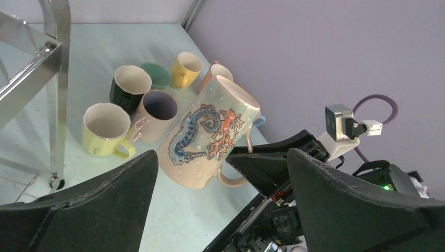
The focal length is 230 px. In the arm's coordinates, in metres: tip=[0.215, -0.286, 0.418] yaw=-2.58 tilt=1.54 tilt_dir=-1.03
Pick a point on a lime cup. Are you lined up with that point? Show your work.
Lime cup: at (106, 128)
Spot straight below the gripper: (106, 247)
Gap right in the picture ≈ -0.071 m
Gap up in the picture ≈ 0.206 m
Picture right, in the arm's axes = (cos(yaw), sin(yaw)) = (cos(-2.58), sin(-2.58)) = (-0.846, -0.533)
Picture up, in the arm's axes = (-sin(yaw), cos(yaw)) = (0.533, -0.846)
Move = gap right × picture right + gap up × picture up = -0.071 × (-0.846, -0.533) + 0.206 × (0.533, -0.846) = (0.170, -0.136) m
New position = tip + move = (0.215, -0.286) + (0.170, -0.136) = (0.385, -0.422) m
Length of the move = √(0.170² + (-0.136)²) = 0.218 m
Lined up (within 0.02 m)? 0.218 ≥ 0.02, so no
